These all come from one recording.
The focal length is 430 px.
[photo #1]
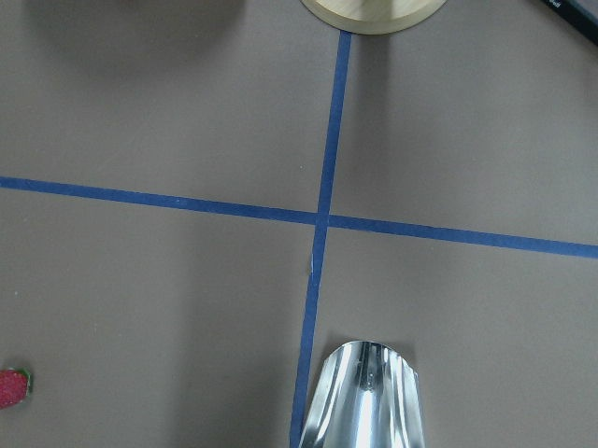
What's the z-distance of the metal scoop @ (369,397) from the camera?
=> 0.332m
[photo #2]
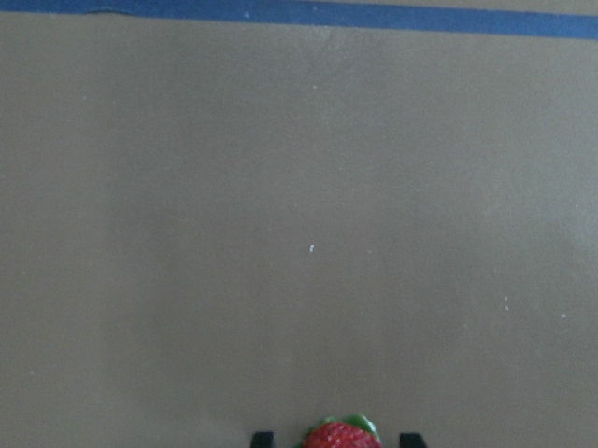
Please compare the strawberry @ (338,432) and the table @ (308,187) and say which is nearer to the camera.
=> the strawberry
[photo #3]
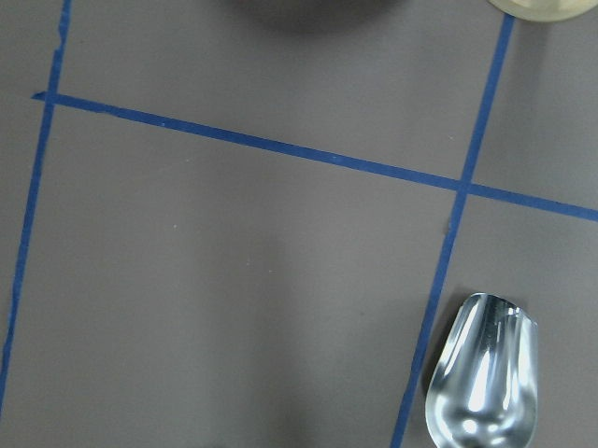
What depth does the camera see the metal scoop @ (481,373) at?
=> 0.388m
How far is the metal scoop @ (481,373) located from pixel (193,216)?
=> 0.301m
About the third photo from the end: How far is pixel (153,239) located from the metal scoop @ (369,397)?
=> 0.217m
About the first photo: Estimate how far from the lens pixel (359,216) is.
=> 0.353m
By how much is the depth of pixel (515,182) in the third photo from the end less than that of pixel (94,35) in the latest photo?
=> 0.062m
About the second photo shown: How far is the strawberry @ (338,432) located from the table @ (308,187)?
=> 0.090m
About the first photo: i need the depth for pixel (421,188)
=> 0.349m
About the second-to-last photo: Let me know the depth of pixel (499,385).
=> 0.167m
